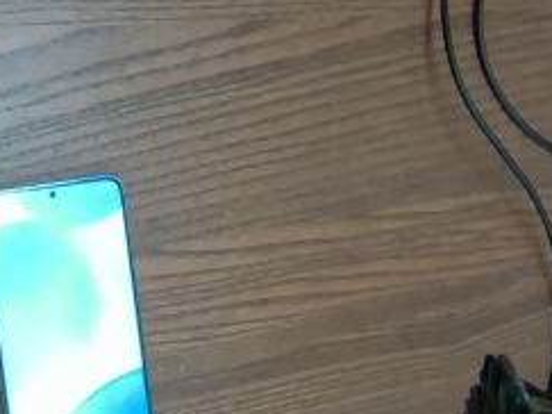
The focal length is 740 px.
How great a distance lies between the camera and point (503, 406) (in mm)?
99

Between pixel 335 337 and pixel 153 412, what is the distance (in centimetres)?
12.1

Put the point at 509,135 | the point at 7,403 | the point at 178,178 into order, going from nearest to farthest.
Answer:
the point at 7,403
the point at 178,178
the point at 509,135

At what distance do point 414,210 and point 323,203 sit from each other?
68mm

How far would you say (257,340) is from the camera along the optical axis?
0.43 meters

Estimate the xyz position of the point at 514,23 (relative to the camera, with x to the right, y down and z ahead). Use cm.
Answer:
(15.7, -12.5, 53.1)

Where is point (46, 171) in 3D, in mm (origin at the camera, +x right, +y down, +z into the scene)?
(-116, -17, 361)

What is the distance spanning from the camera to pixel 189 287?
407 millimetres

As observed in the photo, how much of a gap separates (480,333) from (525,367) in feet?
0.16

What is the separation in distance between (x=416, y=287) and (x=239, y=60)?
0.18m

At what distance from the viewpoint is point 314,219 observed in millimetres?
449

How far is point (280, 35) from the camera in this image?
0.43 metres

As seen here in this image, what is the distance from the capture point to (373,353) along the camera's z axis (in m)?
0.48

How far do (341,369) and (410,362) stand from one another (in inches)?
2.01

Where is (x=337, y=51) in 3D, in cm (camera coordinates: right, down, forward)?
(3.5, -9.4, 45.4)

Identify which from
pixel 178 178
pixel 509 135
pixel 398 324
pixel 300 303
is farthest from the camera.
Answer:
pixel 509 135

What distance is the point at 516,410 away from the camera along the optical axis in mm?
96

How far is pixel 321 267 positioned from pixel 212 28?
0.504ft

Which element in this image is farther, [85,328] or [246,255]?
[246,255]

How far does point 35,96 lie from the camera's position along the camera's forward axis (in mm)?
356

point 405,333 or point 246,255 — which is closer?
point 246,255

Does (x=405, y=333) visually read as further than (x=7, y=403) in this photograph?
Yes

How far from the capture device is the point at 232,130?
1.370ft
